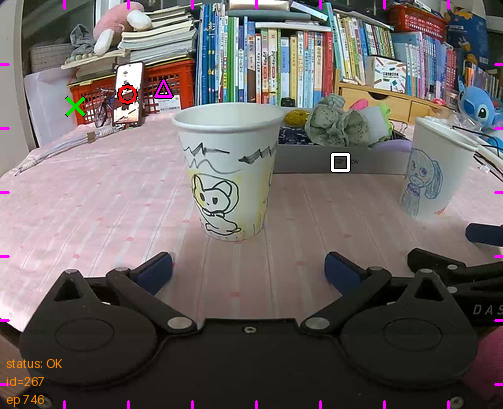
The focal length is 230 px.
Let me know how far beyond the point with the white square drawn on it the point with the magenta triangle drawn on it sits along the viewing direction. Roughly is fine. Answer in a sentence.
The point with the magenta triangle drawn on it sits 26 centimeters further back.
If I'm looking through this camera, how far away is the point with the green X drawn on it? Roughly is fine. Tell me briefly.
51 centimeters, roughly.
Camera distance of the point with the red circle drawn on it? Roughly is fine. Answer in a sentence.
It's about 46 centimeters away.
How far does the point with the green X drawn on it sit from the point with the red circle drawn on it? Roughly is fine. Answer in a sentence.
It's about 23 centimeters.
